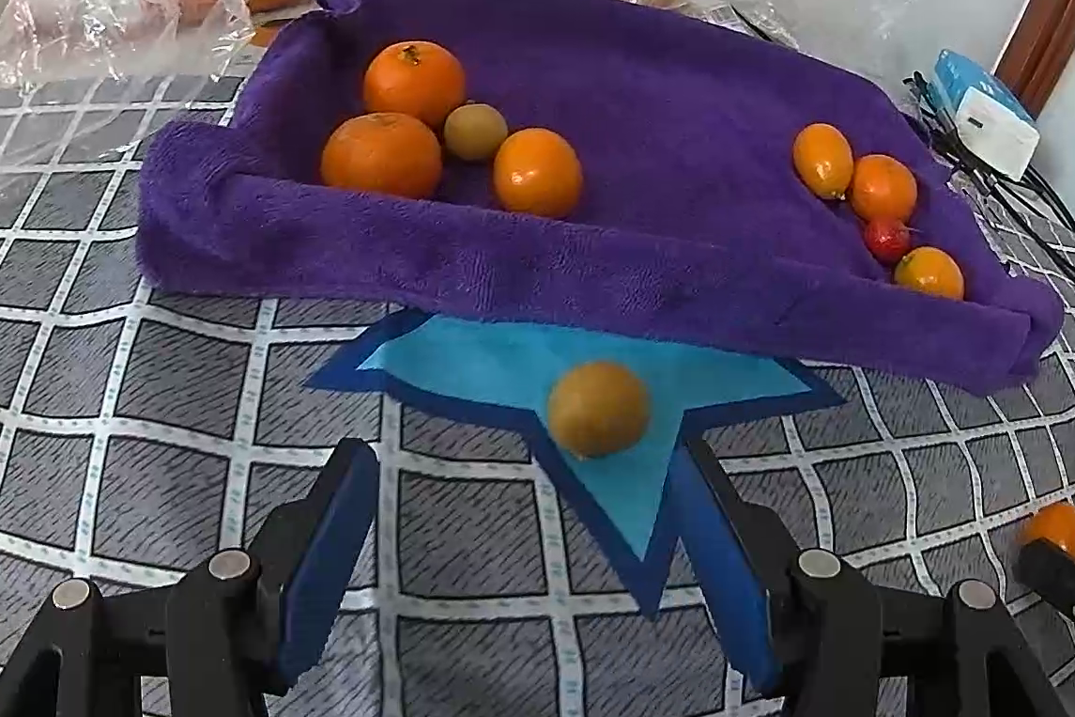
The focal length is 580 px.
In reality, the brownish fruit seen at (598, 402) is 2.7 cm wide.
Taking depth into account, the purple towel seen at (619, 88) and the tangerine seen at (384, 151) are 15.8 cm apart.
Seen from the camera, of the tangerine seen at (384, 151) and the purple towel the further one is the purple towel.
